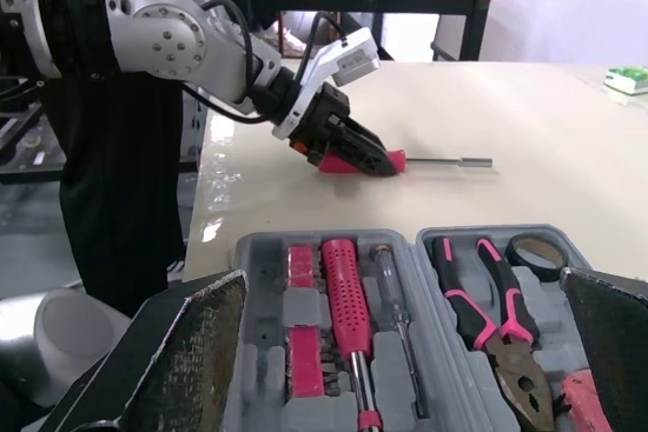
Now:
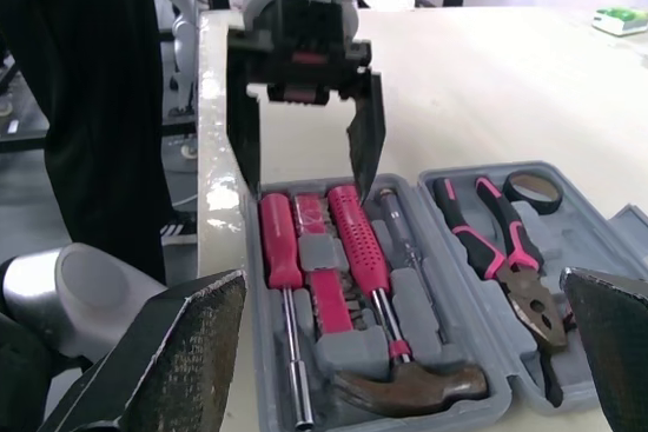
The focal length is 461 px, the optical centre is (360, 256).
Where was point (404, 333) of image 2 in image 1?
[378, 403]
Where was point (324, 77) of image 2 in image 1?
moved
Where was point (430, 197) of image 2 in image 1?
[426, 256]
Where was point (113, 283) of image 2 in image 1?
[98, 326]
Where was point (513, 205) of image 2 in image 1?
[513, 270]
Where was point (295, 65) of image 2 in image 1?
moved
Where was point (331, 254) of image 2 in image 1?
[314, 311]
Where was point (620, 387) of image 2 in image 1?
on the gripper
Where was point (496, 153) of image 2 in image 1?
[496, 211]
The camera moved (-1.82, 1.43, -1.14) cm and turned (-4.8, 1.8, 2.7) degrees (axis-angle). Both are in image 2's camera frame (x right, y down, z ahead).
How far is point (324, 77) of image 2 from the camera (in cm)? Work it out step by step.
Match in image 1: it moved, so can't triangulate
Depth by eye ≈ 25.2 cm
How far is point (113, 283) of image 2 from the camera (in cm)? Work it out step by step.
Match in image 1: (98, 326)
Lens distortion: small
Without the rotation = (98, 326) rotated by (4.8, -1.8, -2.7) degrees = (84, 300)
Parallax in x = 84 − 113 = -29 px
Pixels from centre = 84 − 360 = -276 px
Depth = (focal length × move right − pixels from centre × move ahead) / parallax = (461 × (-1.82) − (-276) × (-1.14)) / (-29) = (-839.02 − 314.64) / (-29) = -1153.66 / (-29) = 39.8 cm
